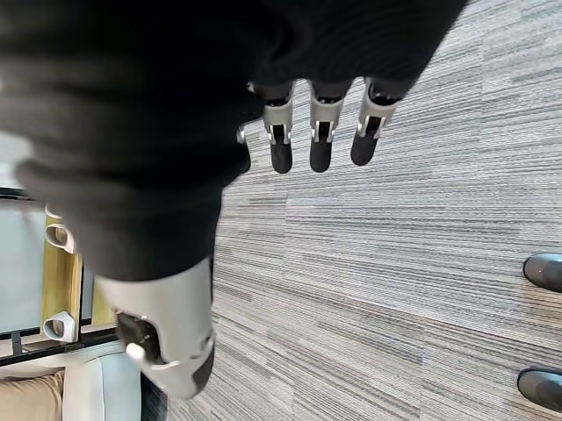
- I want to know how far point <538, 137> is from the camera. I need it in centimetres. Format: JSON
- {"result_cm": 46}
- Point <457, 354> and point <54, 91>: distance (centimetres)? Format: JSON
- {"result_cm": 70}
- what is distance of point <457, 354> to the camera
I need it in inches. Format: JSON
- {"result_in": 21}
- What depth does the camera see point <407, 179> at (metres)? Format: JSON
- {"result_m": 0.61}
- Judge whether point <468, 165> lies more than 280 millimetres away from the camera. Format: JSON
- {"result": true}
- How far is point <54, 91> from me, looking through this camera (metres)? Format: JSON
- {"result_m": 0.04}
